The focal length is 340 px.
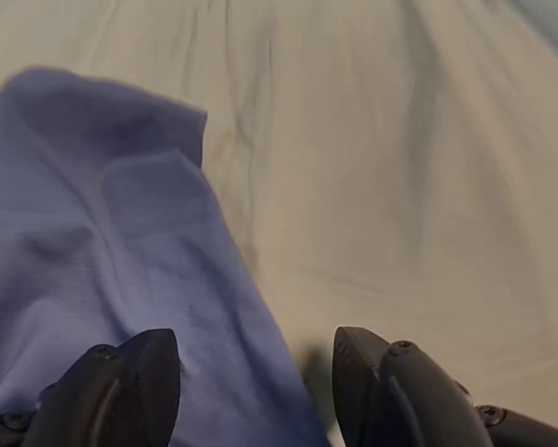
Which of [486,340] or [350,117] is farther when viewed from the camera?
[350,117]

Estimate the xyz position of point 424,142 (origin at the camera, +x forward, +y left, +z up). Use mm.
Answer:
(154, -71, 38)

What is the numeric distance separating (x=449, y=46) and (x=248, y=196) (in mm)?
166

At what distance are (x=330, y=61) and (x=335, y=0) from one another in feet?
0.216

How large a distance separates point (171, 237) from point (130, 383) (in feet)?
0.226

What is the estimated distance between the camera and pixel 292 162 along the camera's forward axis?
0.147m

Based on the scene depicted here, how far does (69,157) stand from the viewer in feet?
0.442

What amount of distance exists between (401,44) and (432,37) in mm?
29

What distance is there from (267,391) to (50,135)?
0.467ft

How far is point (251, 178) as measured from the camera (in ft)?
0.468

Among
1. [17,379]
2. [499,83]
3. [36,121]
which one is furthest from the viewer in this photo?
[499,83]

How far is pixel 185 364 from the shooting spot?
0.371ft

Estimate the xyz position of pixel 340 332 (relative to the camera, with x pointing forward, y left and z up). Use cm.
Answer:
(11.4, -2.1, -3.8)

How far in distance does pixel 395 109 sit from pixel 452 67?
0.061m

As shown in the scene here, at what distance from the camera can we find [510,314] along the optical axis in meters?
0.126

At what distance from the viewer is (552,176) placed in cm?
15.3

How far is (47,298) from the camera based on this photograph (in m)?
0.124

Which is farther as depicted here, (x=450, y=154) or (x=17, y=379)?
(x=450, y=154)

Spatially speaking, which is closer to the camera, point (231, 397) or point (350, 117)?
point (231, 397)

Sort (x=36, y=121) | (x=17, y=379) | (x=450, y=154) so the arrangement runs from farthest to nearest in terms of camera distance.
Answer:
(x=450, y=154), (x=36, y=121), (x=17, y=379)

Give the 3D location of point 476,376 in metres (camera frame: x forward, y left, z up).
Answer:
(0.116, -0.080, -0.063)

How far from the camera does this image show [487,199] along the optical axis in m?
0.145

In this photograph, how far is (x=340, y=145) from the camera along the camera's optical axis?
0.151 m
